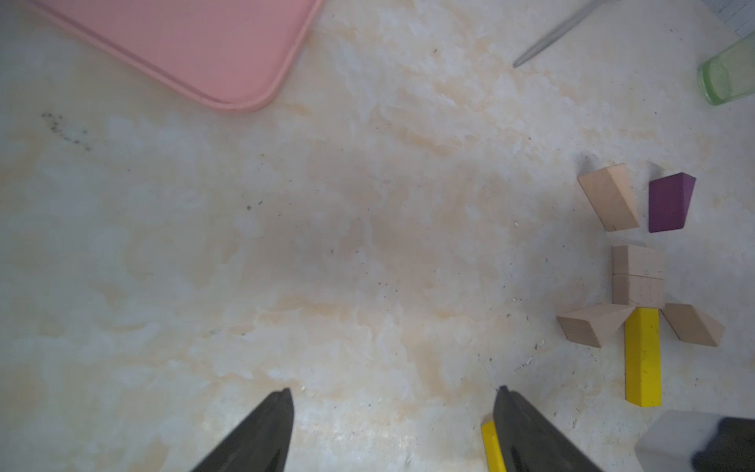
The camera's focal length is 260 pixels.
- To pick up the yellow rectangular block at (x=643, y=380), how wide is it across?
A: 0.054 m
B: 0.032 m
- B
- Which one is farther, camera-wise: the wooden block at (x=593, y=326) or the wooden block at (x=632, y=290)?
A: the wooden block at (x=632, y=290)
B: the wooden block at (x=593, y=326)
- A
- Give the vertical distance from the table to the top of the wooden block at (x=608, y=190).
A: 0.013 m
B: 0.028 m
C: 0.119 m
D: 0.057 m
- B
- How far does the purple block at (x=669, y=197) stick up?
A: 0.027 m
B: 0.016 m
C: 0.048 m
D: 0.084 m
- A
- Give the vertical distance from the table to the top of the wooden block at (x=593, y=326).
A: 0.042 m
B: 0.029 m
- B
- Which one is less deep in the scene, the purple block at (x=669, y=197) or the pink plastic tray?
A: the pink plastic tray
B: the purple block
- A
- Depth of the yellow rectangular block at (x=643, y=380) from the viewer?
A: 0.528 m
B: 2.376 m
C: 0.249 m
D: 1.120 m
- C
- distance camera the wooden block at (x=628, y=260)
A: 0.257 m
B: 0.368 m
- A
